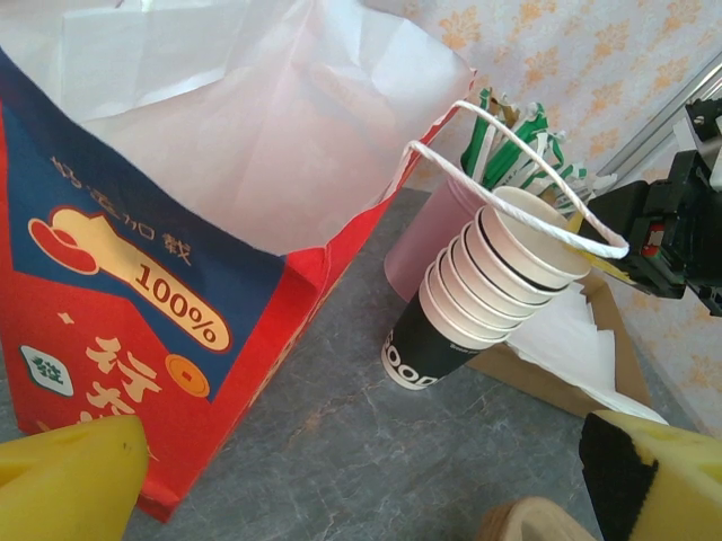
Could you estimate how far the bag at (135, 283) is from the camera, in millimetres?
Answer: 145
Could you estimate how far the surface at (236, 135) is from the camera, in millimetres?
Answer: 293
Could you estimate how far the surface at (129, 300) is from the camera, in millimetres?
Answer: 152
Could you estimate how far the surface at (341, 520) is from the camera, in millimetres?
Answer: 325
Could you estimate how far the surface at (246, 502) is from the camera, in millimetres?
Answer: 305
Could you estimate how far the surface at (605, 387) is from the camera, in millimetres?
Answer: 519
